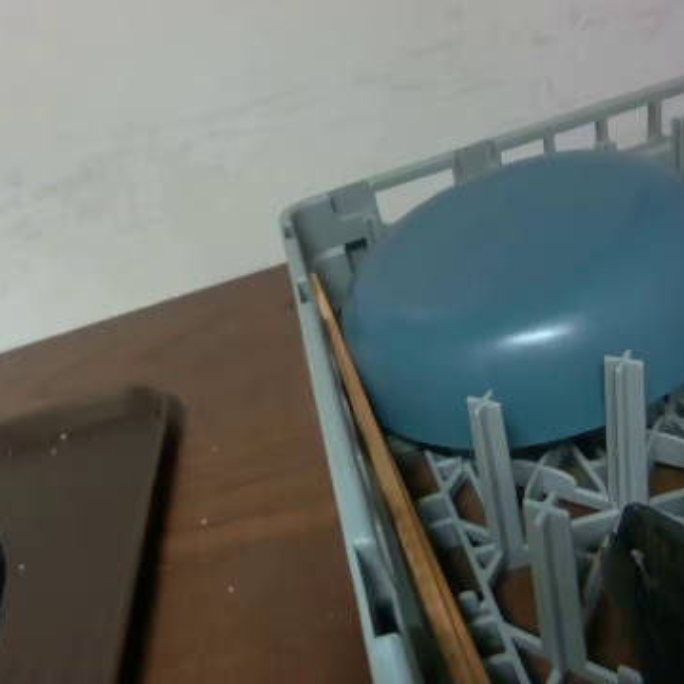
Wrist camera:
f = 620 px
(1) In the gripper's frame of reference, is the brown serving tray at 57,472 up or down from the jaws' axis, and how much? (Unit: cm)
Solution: 19cm down
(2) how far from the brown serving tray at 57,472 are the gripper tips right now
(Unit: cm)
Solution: 38cm
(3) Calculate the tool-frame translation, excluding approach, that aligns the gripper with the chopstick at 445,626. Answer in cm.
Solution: 5cm right, then 9cm down
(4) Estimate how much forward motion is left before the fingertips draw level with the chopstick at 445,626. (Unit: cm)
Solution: 6cm
